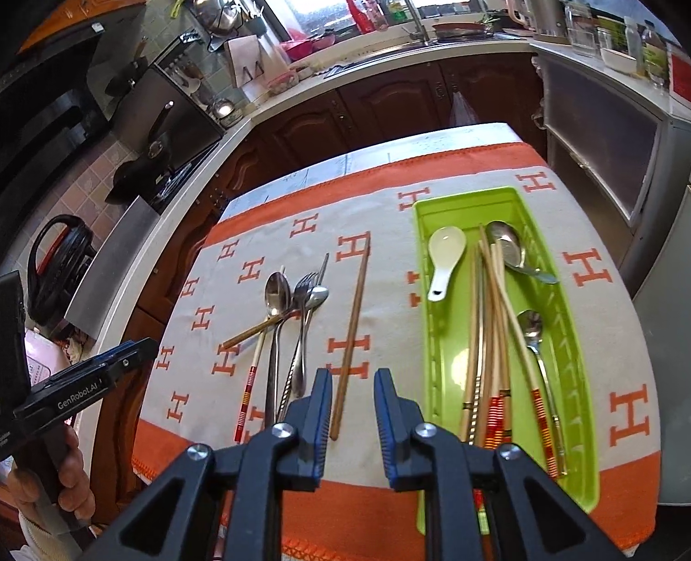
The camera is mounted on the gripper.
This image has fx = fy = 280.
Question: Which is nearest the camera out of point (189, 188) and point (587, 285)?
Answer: Closer: point (587, 285)

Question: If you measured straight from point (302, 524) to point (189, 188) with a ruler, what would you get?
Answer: I'd say 0.740 m.

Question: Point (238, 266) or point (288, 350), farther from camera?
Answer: Point (238, 266) is farther.

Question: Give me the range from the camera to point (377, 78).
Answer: Close to 0.767 m.

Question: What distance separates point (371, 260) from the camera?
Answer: 0.327 m.

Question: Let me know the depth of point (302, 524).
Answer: Depth: 0.173 m.

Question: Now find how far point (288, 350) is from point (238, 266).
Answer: 0.215 m

